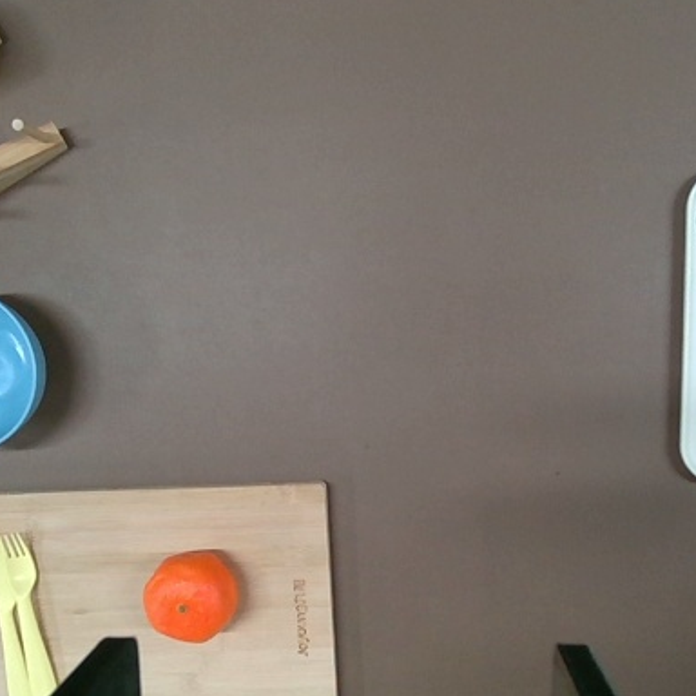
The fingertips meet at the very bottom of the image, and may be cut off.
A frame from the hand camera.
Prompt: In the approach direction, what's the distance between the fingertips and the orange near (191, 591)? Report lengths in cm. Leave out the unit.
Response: 38.3

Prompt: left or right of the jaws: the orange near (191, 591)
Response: left

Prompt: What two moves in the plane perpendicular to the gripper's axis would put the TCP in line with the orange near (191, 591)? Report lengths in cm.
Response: left 14.9, down 11.0

